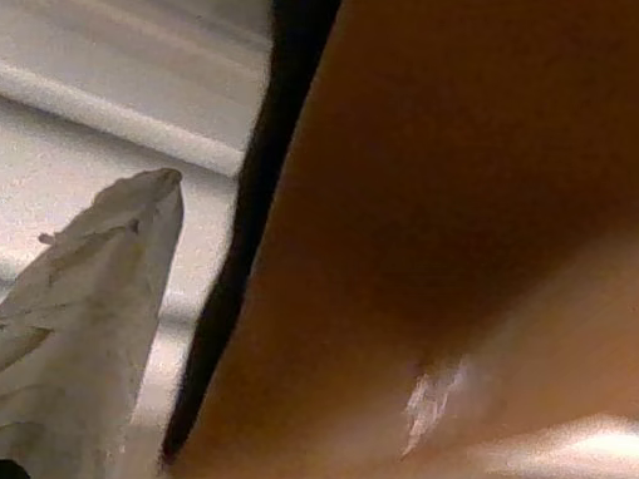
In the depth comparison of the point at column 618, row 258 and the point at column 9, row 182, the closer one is the point at column 618, row 258.
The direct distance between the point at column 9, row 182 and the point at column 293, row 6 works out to eight centimetres.
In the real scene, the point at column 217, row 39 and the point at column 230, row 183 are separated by four centimetres, point to point.
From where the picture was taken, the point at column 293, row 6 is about twenty centimetres away.
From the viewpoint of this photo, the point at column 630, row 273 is fifteen centimetres away.
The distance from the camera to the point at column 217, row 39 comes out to twenty centimetres.
